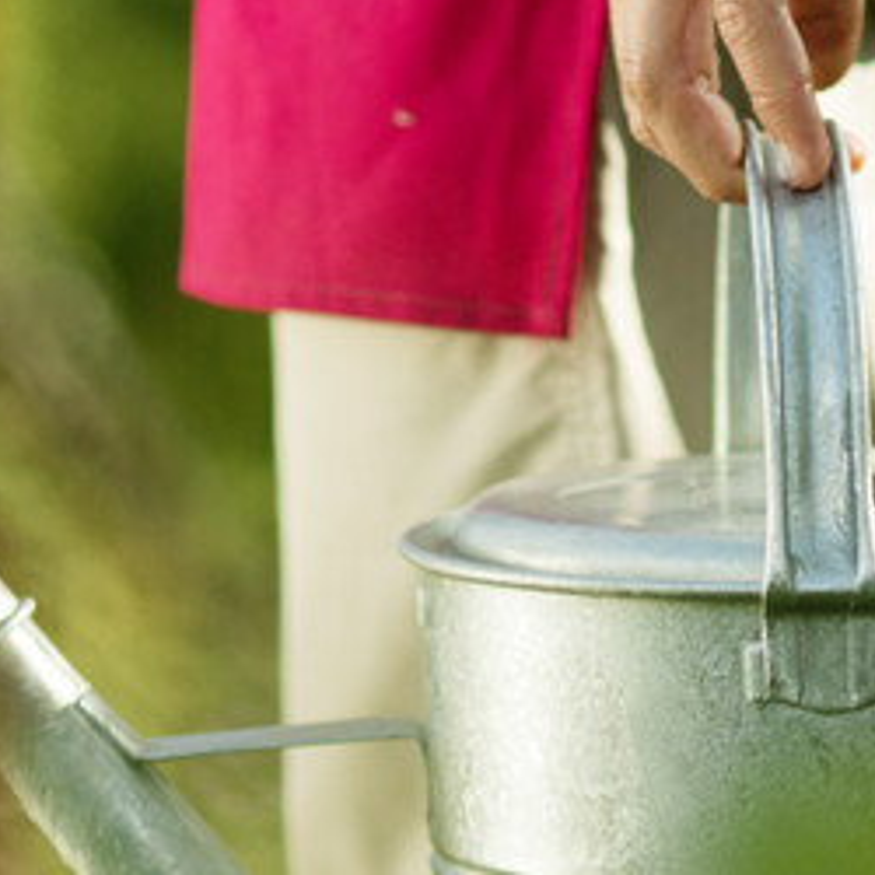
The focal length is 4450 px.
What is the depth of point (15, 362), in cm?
162.0
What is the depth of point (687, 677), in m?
1.189
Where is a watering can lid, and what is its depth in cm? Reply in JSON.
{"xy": [645, 526], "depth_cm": 123.8}
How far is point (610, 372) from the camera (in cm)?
158.9
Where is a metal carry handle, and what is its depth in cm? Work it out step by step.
Location: (810, 442)
Edges: (775, 141), (831, 708)
Size in the image = sqrt((831 - 775)^2 + (708 - 141)^2) = 570 px
Physical size ≈ 14.9 cm
Depth = focal length * physical size / size in the image = 4450 * 14.9 / 570 = 116.3 cm
